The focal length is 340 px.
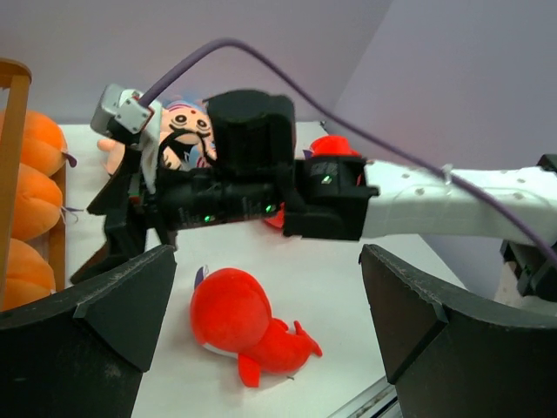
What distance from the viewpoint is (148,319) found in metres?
0.121

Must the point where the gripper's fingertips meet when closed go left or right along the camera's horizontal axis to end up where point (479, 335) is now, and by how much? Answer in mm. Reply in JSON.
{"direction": "right", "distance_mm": 43}

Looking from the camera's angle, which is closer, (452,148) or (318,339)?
(318,339)

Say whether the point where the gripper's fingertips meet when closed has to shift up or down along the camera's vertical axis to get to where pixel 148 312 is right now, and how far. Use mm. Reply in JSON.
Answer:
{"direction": "down", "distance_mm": 19}

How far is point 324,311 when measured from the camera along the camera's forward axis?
61.2 centimetres

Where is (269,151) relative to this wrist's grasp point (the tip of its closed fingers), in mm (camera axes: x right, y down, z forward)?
(-4, -67, 133)

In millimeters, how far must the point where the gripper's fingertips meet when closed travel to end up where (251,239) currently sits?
519

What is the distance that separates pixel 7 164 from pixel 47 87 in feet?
1.016

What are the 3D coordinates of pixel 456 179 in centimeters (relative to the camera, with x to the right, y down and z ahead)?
(15.6, -3.0, 30.2)

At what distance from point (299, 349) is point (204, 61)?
619 mm

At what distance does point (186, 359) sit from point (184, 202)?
276 mm

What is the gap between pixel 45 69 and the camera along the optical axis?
598 mm

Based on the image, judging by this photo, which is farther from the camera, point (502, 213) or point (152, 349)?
point (502, 213)

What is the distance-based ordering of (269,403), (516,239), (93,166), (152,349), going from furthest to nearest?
(93,166)
(269,403)
(516,239)
(152,349)

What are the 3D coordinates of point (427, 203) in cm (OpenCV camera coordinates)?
(12.8, -0.9, 29.6)

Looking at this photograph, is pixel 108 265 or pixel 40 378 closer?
pixel 40 378

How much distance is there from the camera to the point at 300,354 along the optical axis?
0.504m

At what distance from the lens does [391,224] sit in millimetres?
308

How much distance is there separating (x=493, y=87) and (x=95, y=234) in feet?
2.783

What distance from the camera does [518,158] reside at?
0.726 meters

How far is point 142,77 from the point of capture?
701 mm

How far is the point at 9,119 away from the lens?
17.08 inches

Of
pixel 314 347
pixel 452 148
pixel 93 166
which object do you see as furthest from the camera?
pixel 452 148

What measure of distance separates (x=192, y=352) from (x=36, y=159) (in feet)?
1.188

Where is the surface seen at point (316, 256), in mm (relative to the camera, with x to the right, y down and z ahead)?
(72, 87, 698)

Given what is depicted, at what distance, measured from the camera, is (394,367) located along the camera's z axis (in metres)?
0.110

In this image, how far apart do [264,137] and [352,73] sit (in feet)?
2.831
